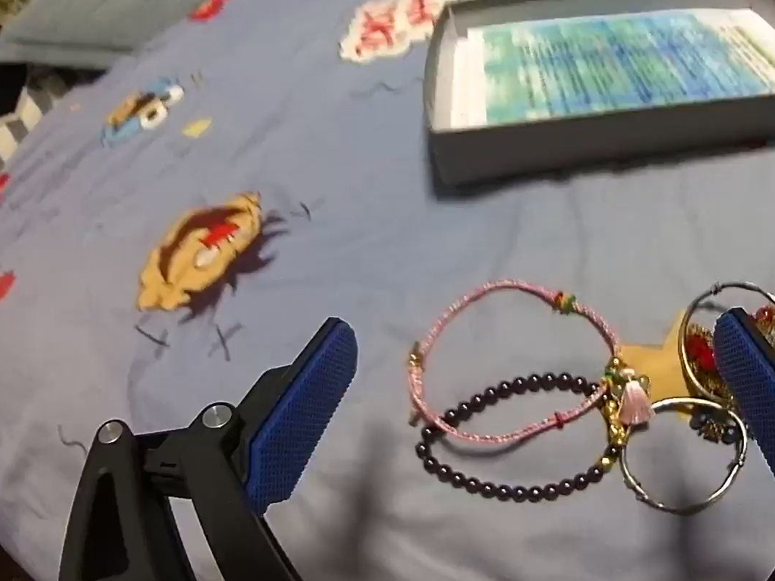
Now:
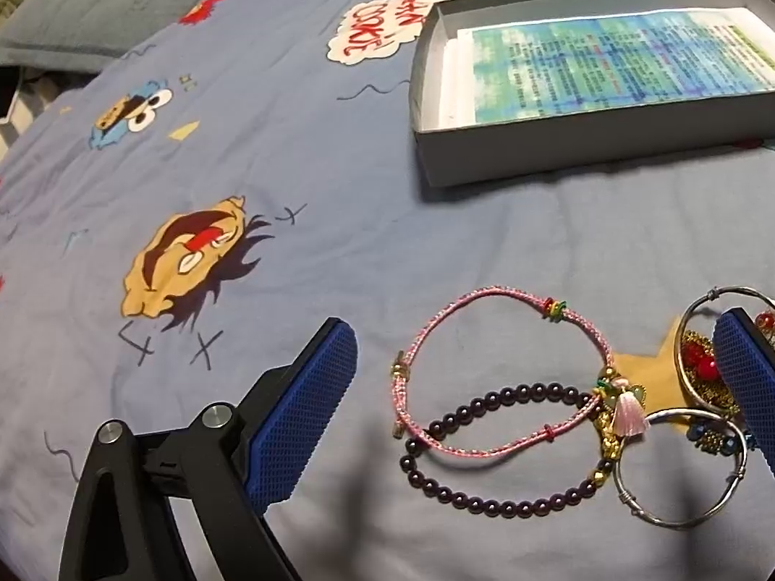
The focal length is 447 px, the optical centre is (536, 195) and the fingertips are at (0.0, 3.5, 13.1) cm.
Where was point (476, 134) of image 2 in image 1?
[488, 134]
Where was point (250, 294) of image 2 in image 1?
[267, 287]
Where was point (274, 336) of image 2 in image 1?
[292, 328]
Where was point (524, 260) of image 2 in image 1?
[536, 255]
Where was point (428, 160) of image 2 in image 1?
[442, 157]
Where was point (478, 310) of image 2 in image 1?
[491, 302]
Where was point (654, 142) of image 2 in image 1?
[661, 141]
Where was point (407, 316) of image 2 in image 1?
[422, 308]
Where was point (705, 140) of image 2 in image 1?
[710, 140]
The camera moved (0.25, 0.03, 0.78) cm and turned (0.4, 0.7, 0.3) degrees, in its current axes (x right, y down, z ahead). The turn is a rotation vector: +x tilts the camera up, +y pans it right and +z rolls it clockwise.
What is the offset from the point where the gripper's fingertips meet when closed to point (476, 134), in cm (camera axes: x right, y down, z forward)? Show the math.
Match in image 1: (488, 134)
Lens distortion: small
With the camera's turn undone = (488, 134) rotated by (-0.4, -0.7, -0.3) degrees = (482, 137)
Shift in x = 482 − 476 = 6 px, too small to triangulate
Estimated depth ≈ 20.9 cm
Right of the camera = (x − centre x) × depth ÷ focal length = (476 − 536) × 20.9 ÷ 447 = -2.8 cm
Down from the camera = (y − centre y) × depth ÷ focal length = (134 − 195) × 20.9 ÷ 447 = -2.9 cm
Offset = (right, down, depth) − fingertips = (-2.8, -2.9, 20.9) − (0.0, 3.5, 13.1) = (-2.8, -6.4, 7.8) cm
Is that point where the fingertips would close? no
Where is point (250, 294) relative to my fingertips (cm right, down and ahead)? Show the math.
Match in image 1: (267, 287)
Lens distortion: too large to triangulate
Estimated depth ≈ 17.4 cm
Right of the camera ≈ -13.4 cm
Down from the camera ≈ 4.6 cm
Offset = (right, down, depth) − fingertips = (-13.4, 4.6, 17.4) − (0.0, 3.5, 13.1) = (-13.4, 1.1, 4.3) cm
Is that point where the fingertips would close? no
